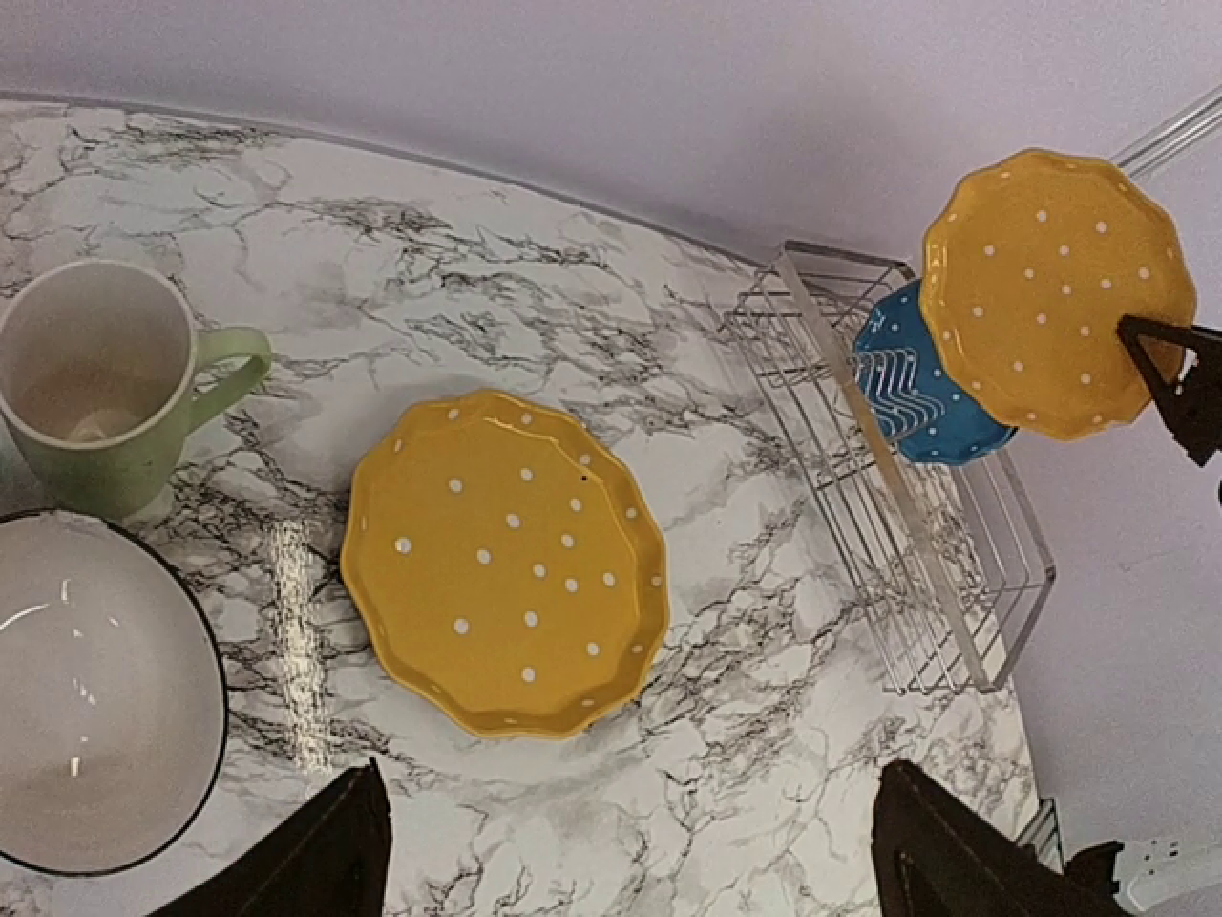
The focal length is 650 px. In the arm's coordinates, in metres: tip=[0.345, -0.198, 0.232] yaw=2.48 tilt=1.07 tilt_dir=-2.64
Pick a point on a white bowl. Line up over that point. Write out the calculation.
White bowl: at (111, 677)
Where the gripper would land: (343, 784)
Offset right in the picture ≈ -0.114 m
Offset up in the picture ≈ 0.027 m
Picture right, in the arm's axes = (cos(yaw), sin(yaw)) = (cos(2.48), sin(2.48)) = (-0.789, 0.614)
Picture up, in the arm's axes = (-sin(yaw), cos(yaw)) = (-0.614, -0.789)
Move = offset right × picture right + offset up × picture up = -0.114 × (-0.789, 0.614) + 0.027 × (-0.614, -0.789) = (0.073, -0.091) m
Goal = tip + move = (0.345, -0.198) + (0.073, -0.091) = (0.418, -0.289) m
Length of the move = √(0.073² + (-0.091)²) = 0.117 m
Lined up before the move (within 0.02 m)? 0.117 ≥ 0.02, so no
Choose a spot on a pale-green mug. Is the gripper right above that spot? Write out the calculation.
Pale-green mug: at (104, 352)
Where the gripper would land: (343, 784)
Offset right in the picture ≈ -0.150 m
Offset up in the picture ≈ 0.151 m
Picture right, in the arm's axes = (cos(yaw), sin(yaw)) = (cos(2.48), sin(2.48)) = (-0.789, 0.614)
Picture up, in the arm's axes = (-sin(yaw), cos(yaw)) = (-0.614, -0.789)
Move = offset right × picture right + offset up × picture up = -0.150 × (-0.789, 0.614) + 0.151 × (-0.614, -0.789) = (0.026, -0.211) m
Goal = tip + move = (0.345, -0.198) + (0.026, -0.211) = (0.371, -0.409) m
Length of the move = √(0.026² + (-0.211)²) = 0.213 m
Lined up (within 0.02 m)? 0.213 ≥ 0.02, so no
